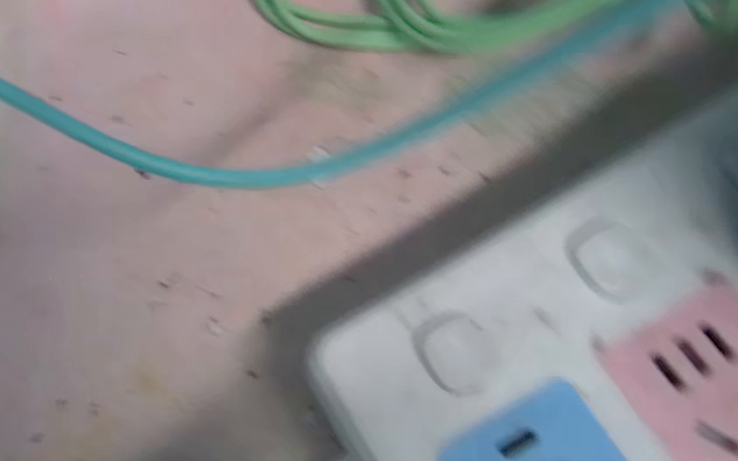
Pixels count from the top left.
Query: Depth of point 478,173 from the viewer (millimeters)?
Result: 201 mm
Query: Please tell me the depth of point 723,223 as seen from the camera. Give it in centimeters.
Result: 16.9 cm
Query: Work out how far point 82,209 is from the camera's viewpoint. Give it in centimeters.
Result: 18.2 cm
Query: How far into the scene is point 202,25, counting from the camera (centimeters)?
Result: 20.9 cm
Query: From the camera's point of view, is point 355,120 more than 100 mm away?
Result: yes
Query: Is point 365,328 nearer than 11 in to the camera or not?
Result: yes
